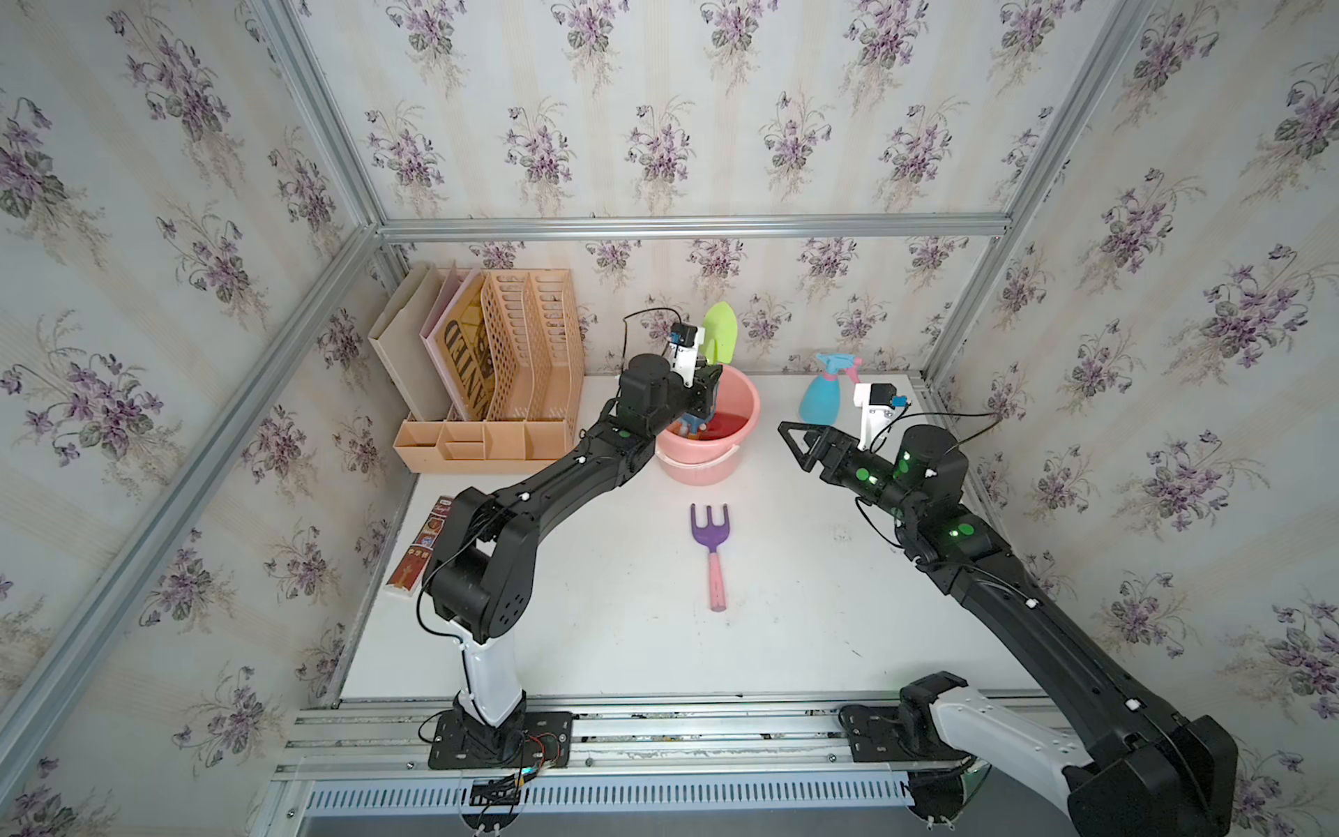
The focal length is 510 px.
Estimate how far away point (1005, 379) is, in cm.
104.2
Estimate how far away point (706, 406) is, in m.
0.771
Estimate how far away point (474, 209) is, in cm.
96.4
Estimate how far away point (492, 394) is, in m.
1.072
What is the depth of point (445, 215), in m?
0.974
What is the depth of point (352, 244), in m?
0.891
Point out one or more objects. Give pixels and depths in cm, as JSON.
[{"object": "purple rake pink handle", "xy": [713, 533], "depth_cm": 95.4}, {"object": "pink folder", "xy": [455, 287], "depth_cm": 95.0}, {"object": "yellow lettered book", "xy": [458, 342], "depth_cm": 94.9}]
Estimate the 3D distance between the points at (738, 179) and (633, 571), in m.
0.740
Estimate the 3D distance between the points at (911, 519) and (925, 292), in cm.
72.2
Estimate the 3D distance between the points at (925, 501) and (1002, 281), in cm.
71.9
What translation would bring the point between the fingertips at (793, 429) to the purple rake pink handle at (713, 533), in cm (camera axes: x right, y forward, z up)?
-9.8, 22.0, -19.9
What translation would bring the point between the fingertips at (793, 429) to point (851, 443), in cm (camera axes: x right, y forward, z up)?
4.8, -10.0, -1.6
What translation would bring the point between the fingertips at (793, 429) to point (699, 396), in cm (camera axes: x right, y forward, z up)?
-13.4, 3.7, 4.9
